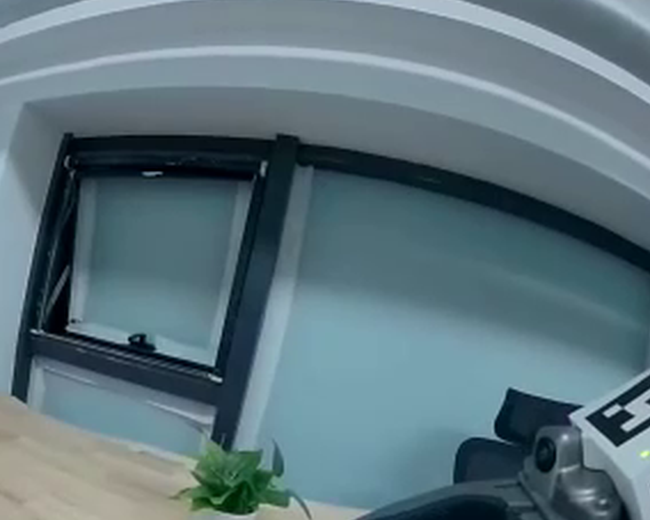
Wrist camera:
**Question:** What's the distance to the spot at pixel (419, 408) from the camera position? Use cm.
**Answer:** 117.0 cm

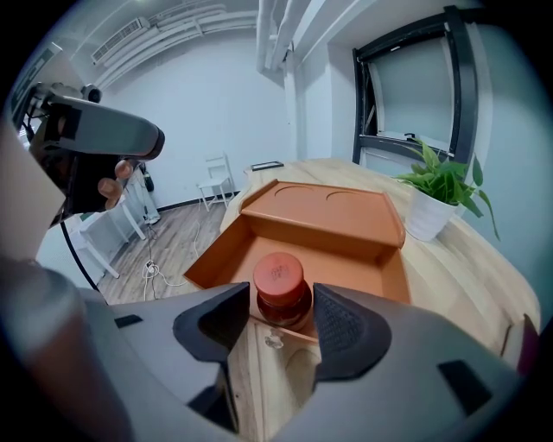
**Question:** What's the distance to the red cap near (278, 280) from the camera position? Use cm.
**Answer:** 6.9 cm

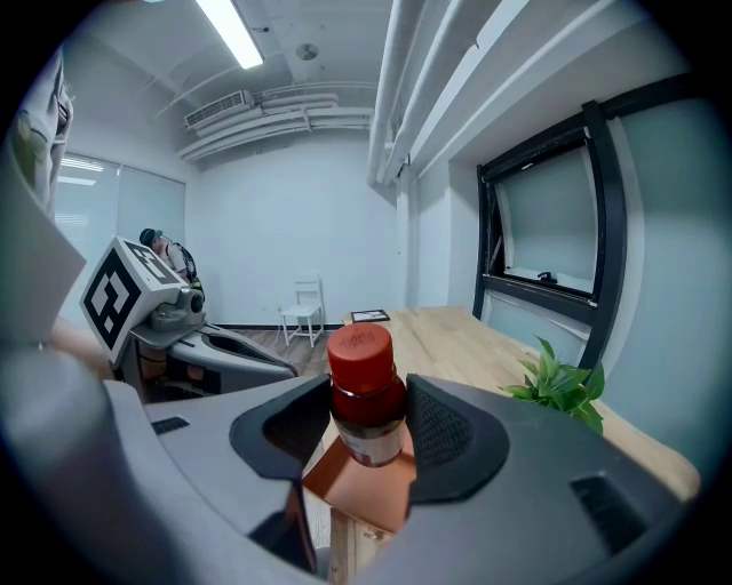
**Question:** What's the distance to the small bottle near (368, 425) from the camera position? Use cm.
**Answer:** 8.0 cm

